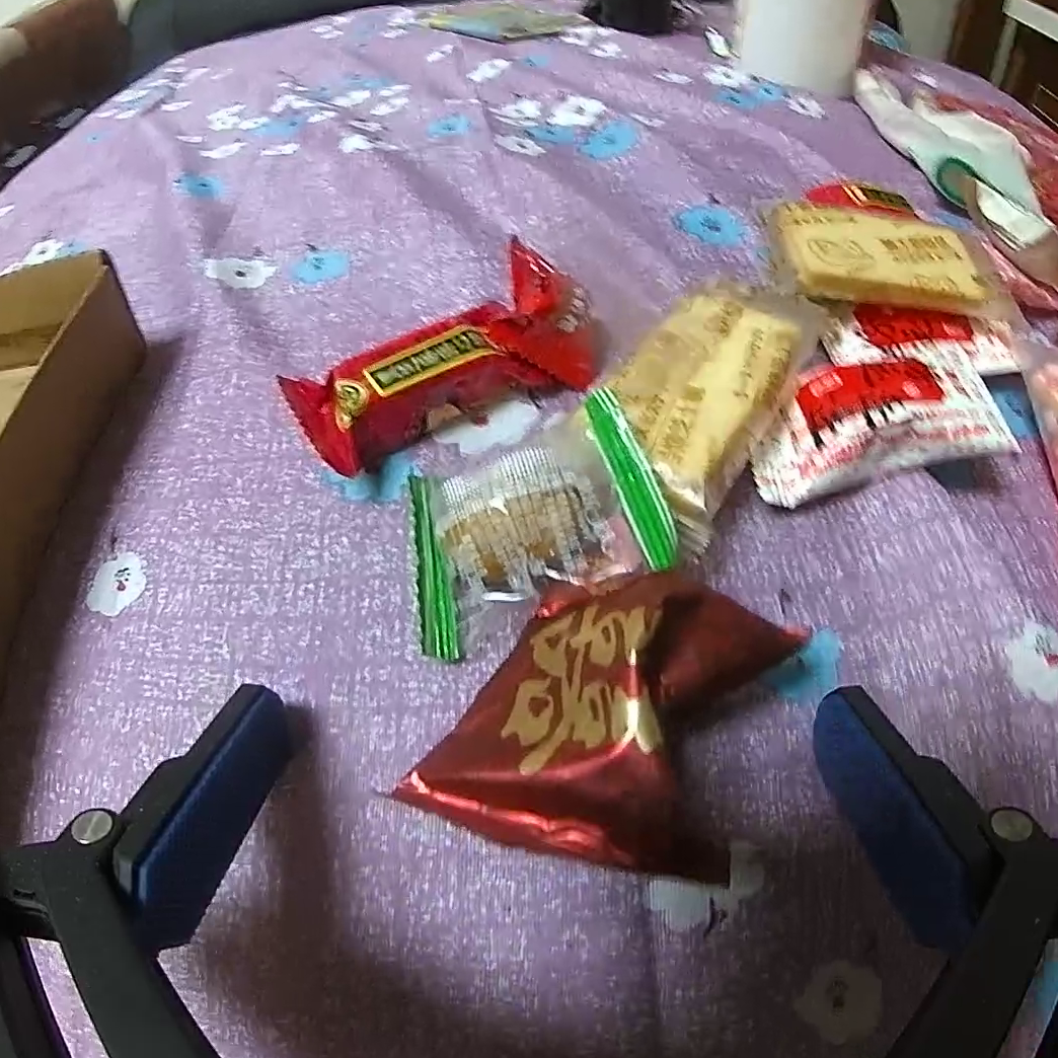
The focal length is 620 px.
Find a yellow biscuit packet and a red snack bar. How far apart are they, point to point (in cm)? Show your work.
Yellow biscuit packet: pixel (706, 382), depth ≈ 13.8 cm
Red snack bar: pixel (374, 400), depth ≈ 13.5 cm
Difference in the image plane ≈ 7.6 cm
Depth difference = 13.8 - 13.5 = 0.3 cm
Straight-line distance = √(difference in the image plane² + depth difference²) = √(7.6² + 0.3²) = 7.6 cm
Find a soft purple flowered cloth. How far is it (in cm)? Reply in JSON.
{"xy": [301, 195], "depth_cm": 21.8}
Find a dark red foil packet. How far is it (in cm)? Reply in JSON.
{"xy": [554, 762], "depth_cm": 8.4}
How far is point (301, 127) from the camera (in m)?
0.27
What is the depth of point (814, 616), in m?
0.12
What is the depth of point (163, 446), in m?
0.15
